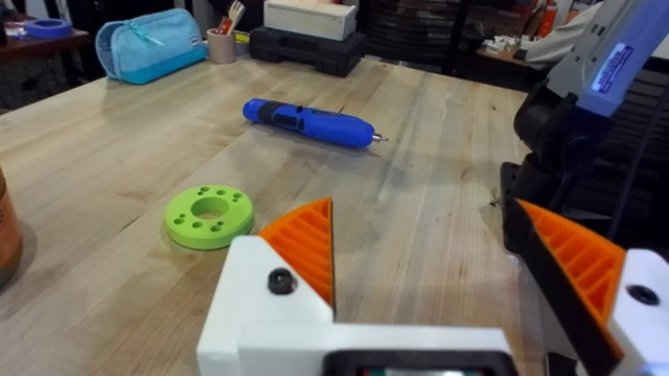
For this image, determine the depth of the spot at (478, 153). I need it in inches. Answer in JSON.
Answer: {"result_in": 24.4}
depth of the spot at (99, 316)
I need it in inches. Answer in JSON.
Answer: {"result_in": 12.2}
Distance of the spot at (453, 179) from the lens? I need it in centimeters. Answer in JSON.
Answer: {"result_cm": 54.4}
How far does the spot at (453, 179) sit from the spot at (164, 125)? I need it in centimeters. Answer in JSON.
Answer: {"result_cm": 43.5}
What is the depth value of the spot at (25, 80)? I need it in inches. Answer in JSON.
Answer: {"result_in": 93.9}
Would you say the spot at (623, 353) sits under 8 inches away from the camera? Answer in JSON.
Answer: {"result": true}
